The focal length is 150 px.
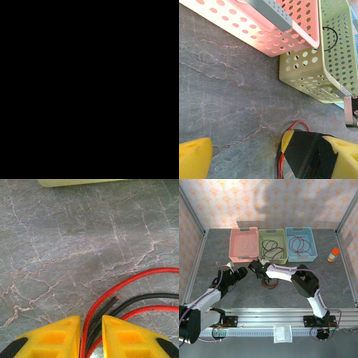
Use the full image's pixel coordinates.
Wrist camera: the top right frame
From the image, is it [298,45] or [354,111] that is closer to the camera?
[354,111]

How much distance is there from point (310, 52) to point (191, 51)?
15.7 cm

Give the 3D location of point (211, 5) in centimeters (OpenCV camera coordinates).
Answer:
(-5.9, -8.7, 14.9)

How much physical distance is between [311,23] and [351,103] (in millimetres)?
125

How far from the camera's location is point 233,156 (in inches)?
6.72

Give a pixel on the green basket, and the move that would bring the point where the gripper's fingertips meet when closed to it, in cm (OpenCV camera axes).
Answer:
[310, 74], offset (6.3, -5.6, 12.3)

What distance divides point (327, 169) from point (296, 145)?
106 mm

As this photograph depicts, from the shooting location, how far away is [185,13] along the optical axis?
0.514 ft

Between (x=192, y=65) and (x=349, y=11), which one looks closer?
(x=192, y=65)

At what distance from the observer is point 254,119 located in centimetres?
20.4

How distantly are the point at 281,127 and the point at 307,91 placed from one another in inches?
3.77

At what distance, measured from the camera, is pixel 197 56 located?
159 mm

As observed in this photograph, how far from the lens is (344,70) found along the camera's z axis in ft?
1.231

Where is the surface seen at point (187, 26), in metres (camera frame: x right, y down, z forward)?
(-0.088, -0.069, 0.156)

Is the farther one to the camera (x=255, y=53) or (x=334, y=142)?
(x=255, y=53)

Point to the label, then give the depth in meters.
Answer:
(343,90), 0.243 meters

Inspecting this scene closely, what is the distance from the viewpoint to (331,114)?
0.412m

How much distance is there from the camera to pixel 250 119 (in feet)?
0.653

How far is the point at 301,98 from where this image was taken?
1.001 feet
